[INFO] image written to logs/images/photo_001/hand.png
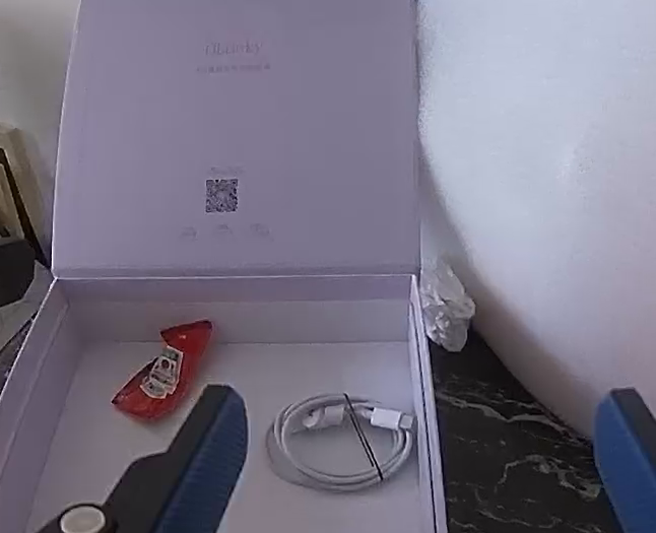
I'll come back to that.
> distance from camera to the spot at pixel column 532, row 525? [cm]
Its depth is about 28.2 cm.
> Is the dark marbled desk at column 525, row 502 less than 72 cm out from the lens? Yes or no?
Yes.
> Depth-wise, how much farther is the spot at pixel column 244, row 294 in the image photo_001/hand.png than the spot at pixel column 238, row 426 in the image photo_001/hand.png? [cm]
The spot at pixel column 244, row 294 in the image photo_001/hand.png is farther by 25.2 cm.
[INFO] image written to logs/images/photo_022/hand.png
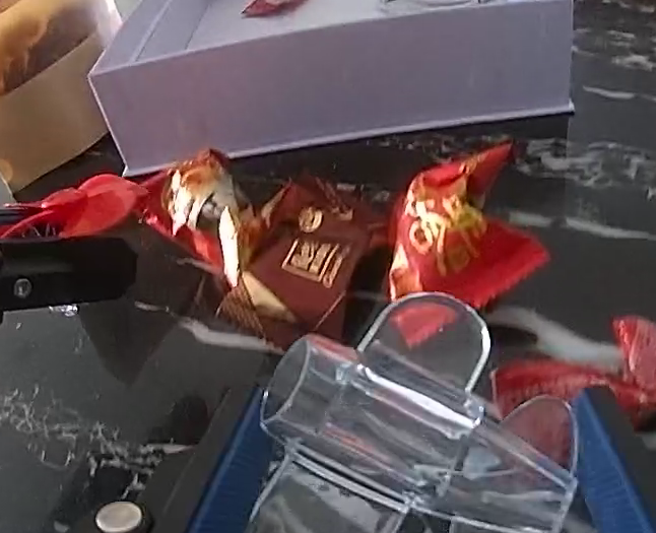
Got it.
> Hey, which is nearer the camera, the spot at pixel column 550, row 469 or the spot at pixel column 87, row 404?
The spot at pixel column 550, row 469, I think.
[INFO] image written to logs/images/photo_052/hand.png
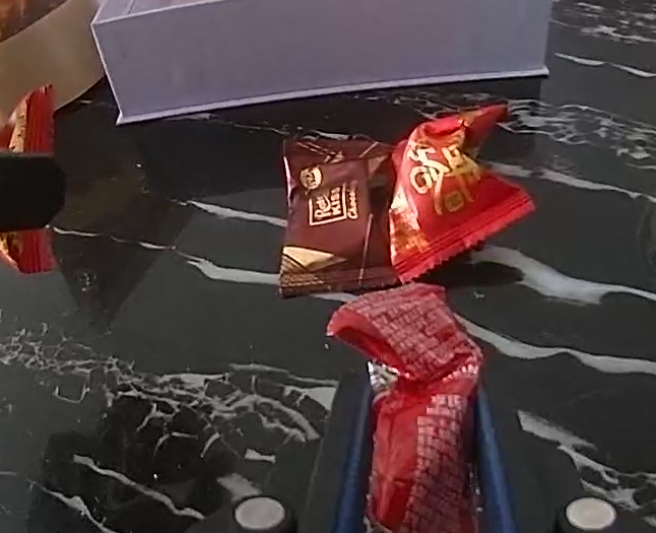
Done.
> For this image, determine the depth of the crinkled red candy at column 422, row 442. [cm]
The crinkled red candy at column 422, row 442 sits about 10.1 cm away.
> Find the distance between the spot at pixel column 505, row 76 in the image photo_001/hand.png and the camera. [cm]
Around 29.3 cm.
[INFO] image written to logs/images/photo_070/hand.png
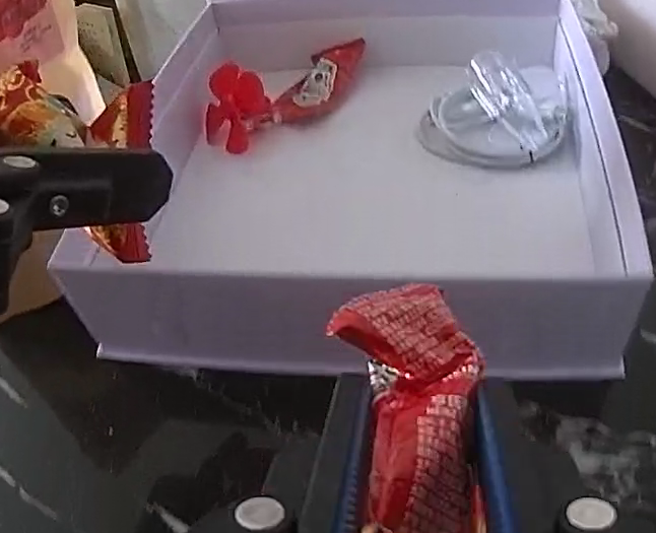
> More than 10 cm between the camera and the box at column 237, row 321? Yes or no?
Yes.
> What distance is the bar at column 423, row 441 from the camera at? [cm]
About 10.2 cm.
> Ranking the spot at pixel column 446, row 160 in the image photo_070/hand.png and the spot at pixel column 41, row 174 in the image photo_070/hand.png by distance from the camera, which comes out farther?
The more distant is the spot at pixel column 446, row 160 in the image photo_070/hand.png.
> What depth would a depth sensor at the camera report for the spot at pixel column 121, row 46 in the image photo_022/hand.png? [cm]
29.9 cm.
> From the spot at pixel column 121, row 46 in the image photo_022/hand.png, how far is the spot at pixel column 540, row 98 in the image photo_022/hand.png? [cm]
roughly 21.3 cm
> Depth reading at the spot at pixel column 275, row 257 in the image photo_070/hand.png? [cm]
Looks like 29.0 cm.
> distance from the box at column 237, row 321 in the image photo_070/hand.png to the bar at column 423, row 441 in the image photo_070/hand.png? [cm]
About 13.8 cm, straight-line.
